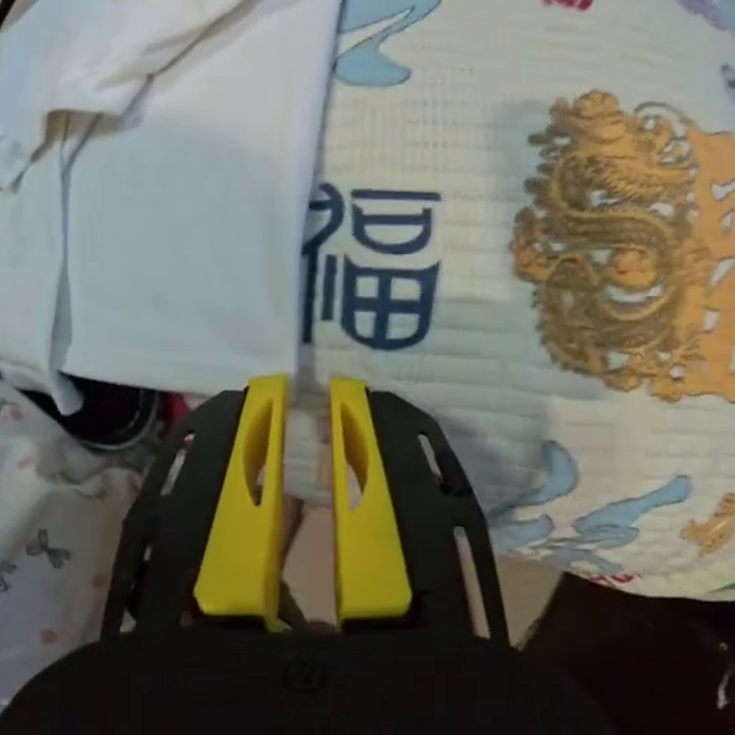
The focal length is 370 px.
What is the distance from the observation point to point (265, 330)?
196 millimetres

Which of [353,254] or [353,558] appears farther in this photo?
[353,254]

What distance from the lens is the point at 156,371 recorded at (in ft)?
0.674

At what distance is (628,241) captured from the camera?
17.1cm

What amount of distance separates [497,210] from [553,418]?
0.115m

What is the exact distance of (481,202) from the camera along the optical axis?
184mm

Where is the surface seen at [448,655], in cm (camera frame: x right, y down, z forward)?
(1.4, 4.3, 4.6)

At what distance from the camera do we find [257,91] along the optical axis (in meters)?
0.179

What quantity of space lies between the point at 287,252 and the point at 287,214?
0.80 inches

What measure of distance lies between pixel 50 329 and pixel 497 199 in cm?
30.7

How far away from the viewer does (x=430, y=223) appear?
0.188 meters

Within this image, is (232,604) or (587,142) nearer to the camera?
(232,604)

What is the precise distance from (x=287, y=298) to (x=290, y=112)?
10.6cm

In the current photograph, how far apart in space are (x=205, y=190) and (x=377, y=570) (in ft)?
0.697

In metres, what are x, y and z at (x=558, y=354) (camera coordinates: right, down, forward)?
(0.104, -0.008, 0.188)

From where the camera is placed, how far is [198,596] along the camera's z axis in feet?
0.178

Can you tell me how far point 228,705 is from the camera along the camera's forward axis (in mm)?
35

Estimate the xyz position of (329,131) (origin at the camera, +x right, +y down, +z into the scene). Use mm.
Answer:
(-18, -134, 187)

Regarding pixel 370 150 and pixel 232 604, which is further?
pixel 370 150

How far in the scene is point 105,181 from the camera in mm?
200

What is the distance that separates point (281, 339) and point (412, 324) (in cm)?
7.1
